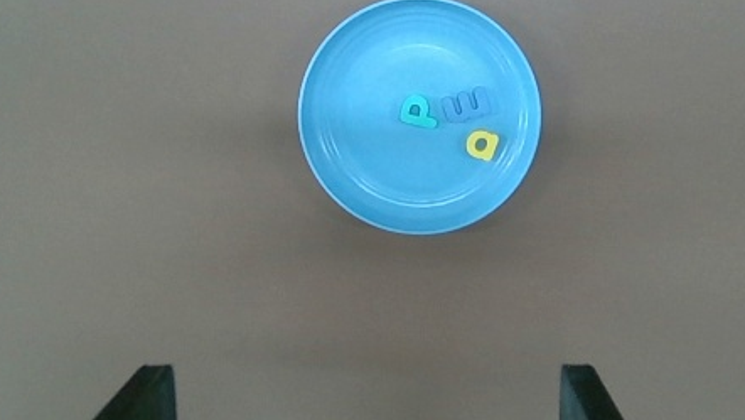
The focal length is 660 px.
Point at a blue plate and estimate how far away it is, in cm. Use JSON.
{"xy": [418, 103], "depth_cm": 54.1}
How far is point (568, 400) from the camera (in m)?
0.14
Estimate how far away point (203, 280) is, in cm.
59.3
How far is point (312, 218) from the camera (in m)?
0.58
